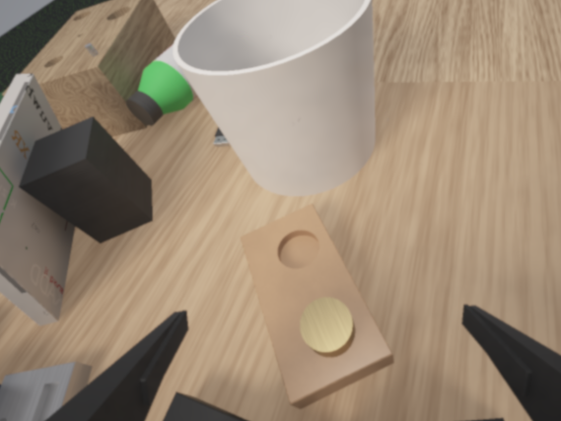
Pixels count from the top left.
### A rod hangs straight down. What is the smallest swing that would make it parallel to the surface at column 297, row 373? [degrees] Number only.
90

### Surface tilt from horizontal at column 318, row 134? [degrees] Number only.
87

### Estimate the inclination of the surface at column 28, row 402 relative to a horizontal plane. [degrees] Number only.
0

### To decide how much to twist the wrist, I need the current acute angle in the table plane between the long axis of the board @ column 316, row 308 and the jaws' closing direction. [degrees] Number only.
70

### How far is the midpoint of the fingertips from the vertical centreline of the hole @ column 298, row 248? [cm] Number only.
5.2

